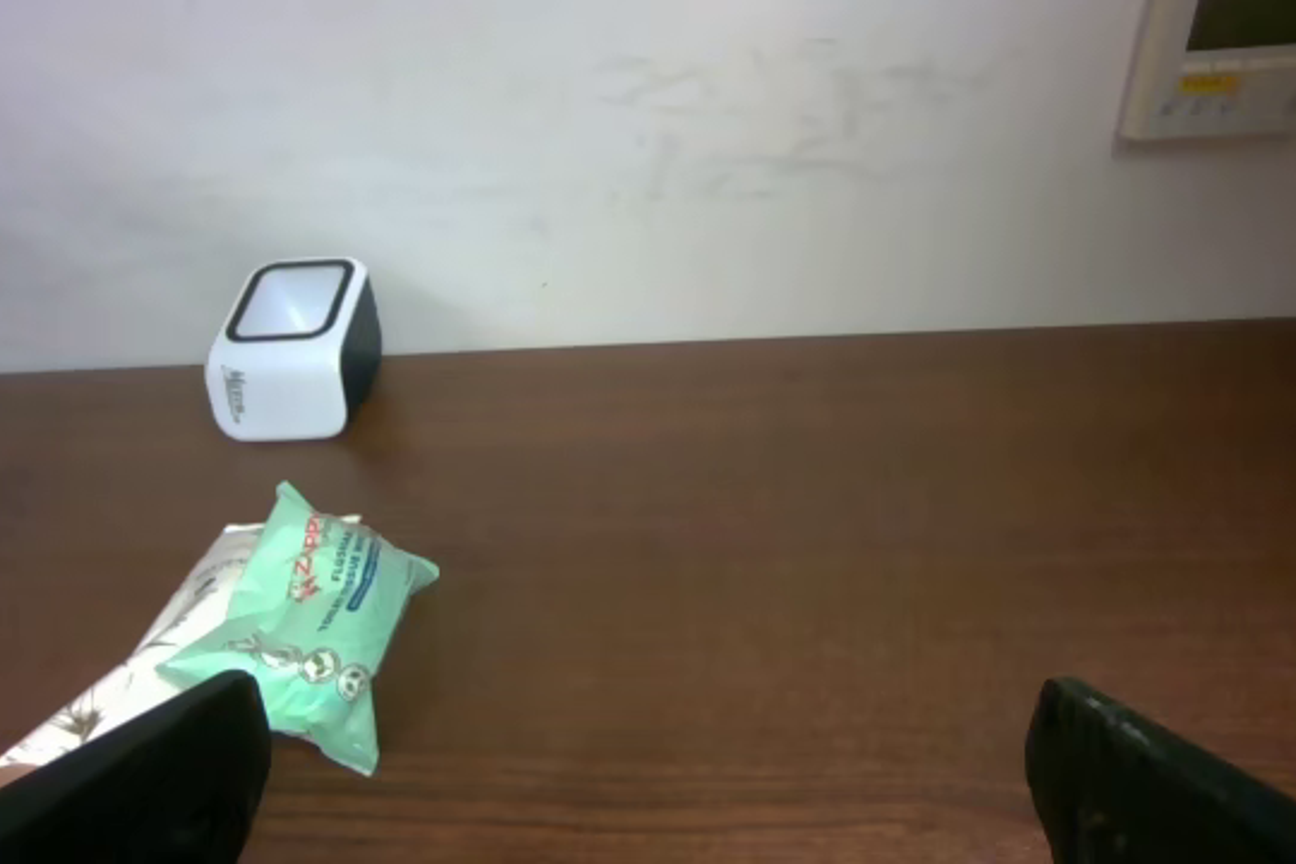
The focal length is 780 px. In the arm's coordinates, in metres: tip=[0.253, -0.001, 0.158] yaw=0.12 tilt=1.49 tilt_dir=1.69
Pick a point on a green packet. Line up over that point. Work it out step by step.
Green packet: at (327, 586)
Spot straight below the gripper: below the picture
Gap right in the picture ≈ -0.135 m
Gap up in the picture ≈ 0.174 m
Picture right, in the arm's axes = (cos(yaw), sin(yaw)) = (cos(0.12), sin(0.12)) = (0.993, 0.120)
Picture up, in the arm's axes = (-sin(yaw), cos(yaw)) = (-0.120, 0.993)
Move = gap right * picture right + gap up * picture up = -0.135 * (0.993, 0.120) + 0.174 * (-0.120, 0.993) = (-0.155, 0.157) m
New position = tip + move = (0.253, -0.001) + (-0.155, 0.157) = (0.098, 0.156) m
Distance to move = sqrt((-0.155)^2 + 0.157^2) = 0.221 m
Lined up to begin with (within 0.02 m)? 0.221 >= 0.02, so no
